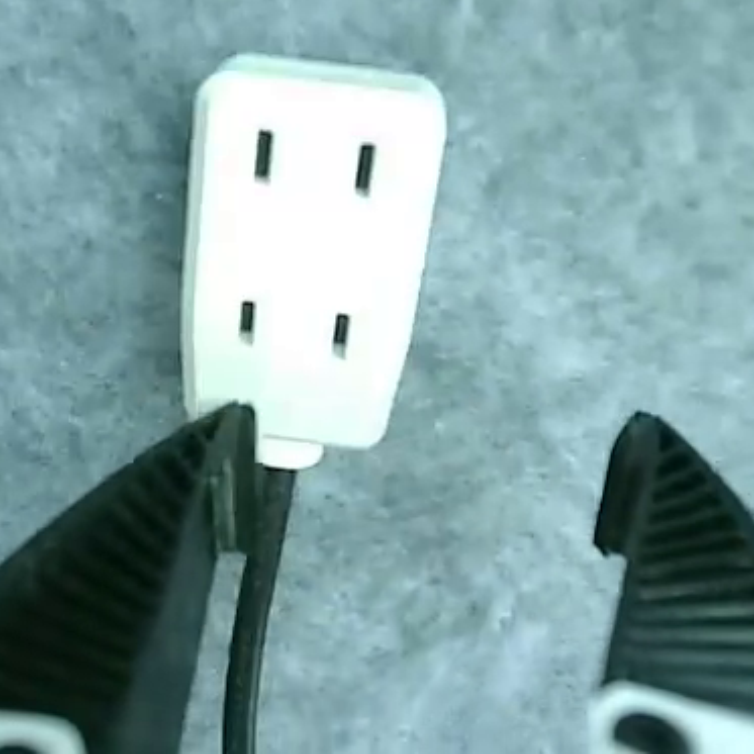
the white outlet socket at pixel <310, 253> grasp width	3.0 cm.
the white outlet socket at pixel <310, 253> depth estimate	11.3 cm.
